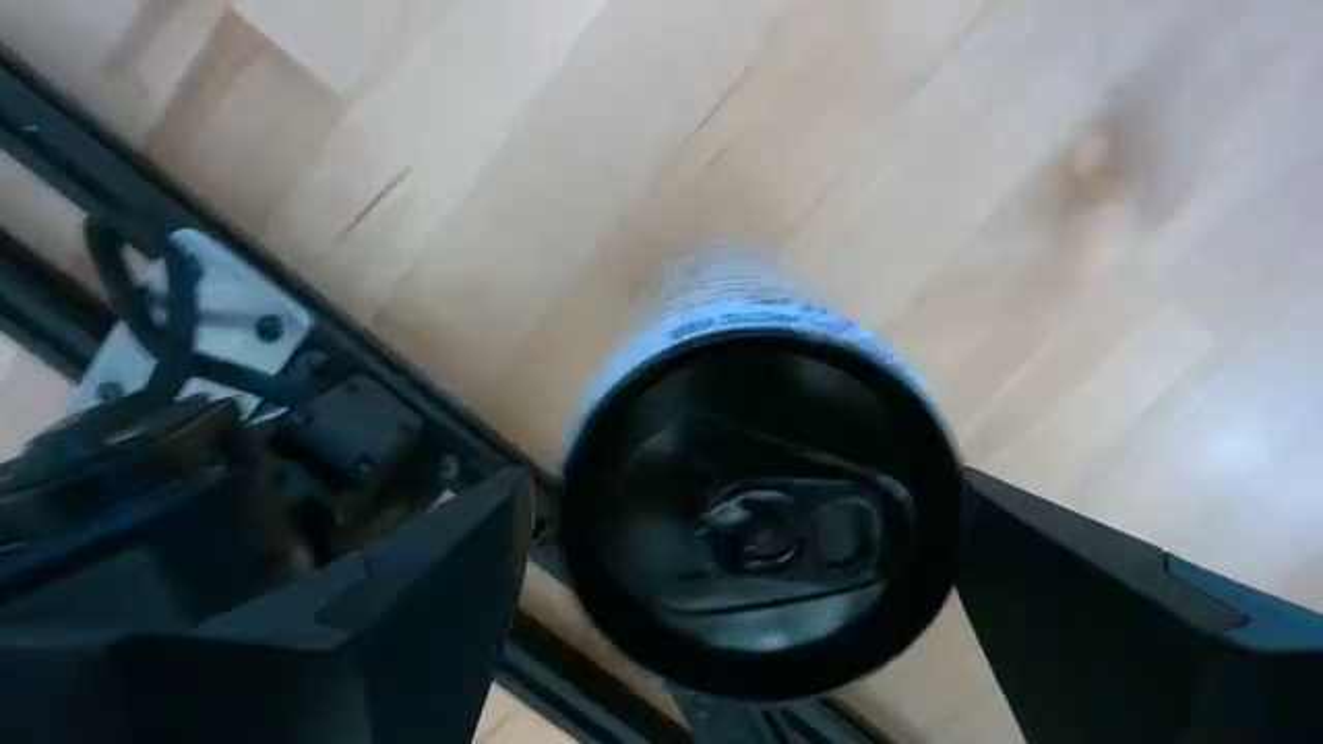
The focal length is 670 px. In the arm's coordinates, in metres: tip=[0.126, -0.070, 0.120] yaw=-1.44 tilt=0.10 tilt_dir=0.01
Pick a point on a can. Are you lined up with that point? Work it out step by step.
Can: at (765, 482)
Where the gripper would land: (729, 495)
Error right in the image ≈ 0.004 m
Error up in the image ≈ 0.008 m
Image right, in the arm's axes = (cos(yaw), sin(yaw)) = (cos(-1.44), sin(-1.44)) = (0.130, -0.991)
Image up, in the arm's axes = (-sin(yaw), cos(yaw)) = (0.991, 0.130)
Move = error right × image right + error up × image up = 0.004 × (0.130, -0.991) + 0.008 × (0.991, 0.130) = (0.008, -0.003) m
New position = tip + move = (0.126, -0.070) + (0.008, -0.003) = (0.134, -0.073) m
Distance to move = √(0.008² + (-0.003)²) = 0.009 m
Lined up (within 0.02 m)? 0.009 < 0.02, so yes
